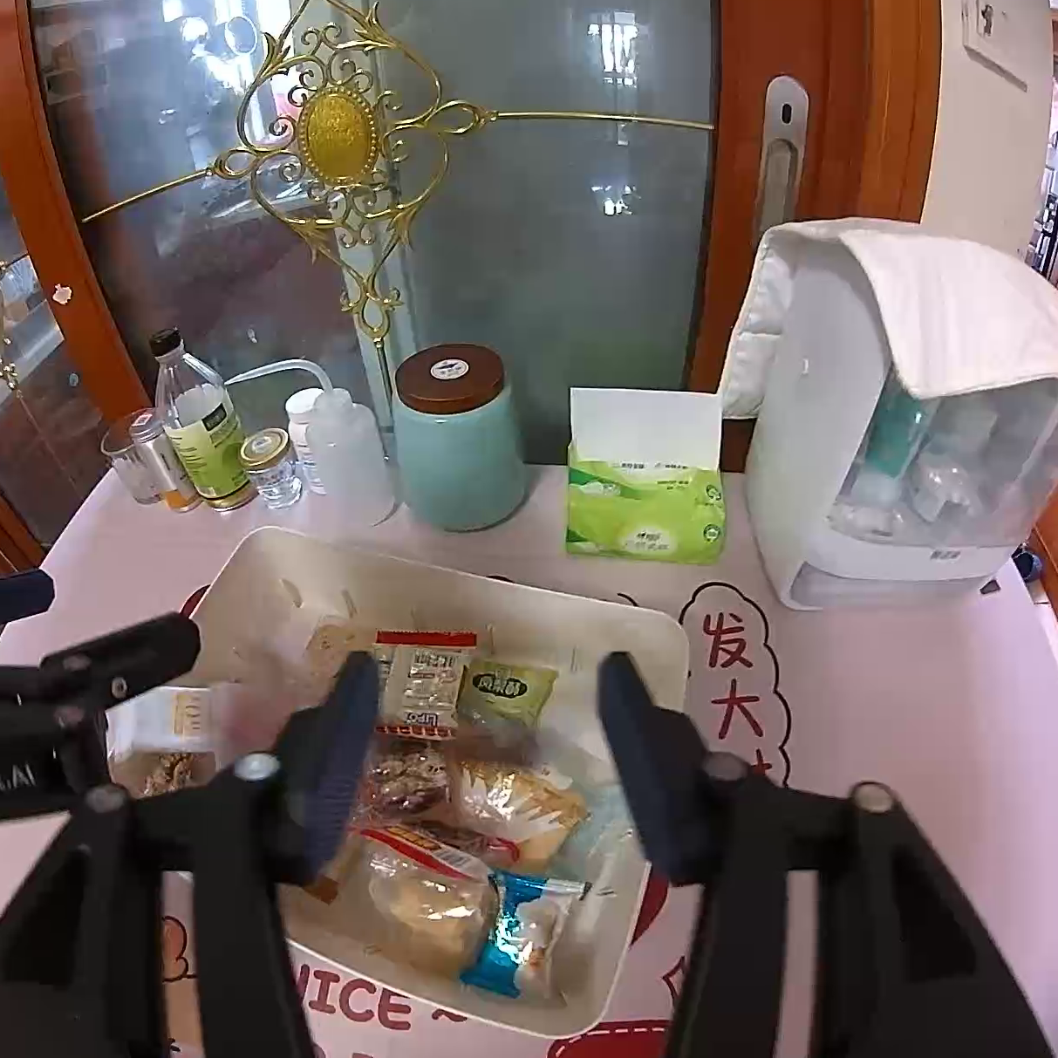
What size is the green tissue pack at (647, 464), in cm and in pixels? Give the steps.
Actual size ≈ 13.5 cm
Edge pixels: (643, 559), (651, 390)
Size in the image = √((651 - 643)² + (559 - 390)²) = 169 px
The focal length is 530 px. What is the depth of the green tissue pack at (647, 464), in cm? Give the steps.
Distance = focal length · actual size / size in the image = 530 · 13.5 / 169 = 42.3 cm
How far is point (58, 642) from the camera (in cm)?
40.6
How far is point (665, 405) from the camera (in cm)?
40.3
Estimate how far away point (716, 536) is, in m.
0.39
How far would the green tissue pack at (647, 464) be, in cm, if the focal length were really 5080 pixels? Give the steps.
Distance = focal length · actual size / size in the image = 5080 · 13.5 / 169 = 405.8 cm
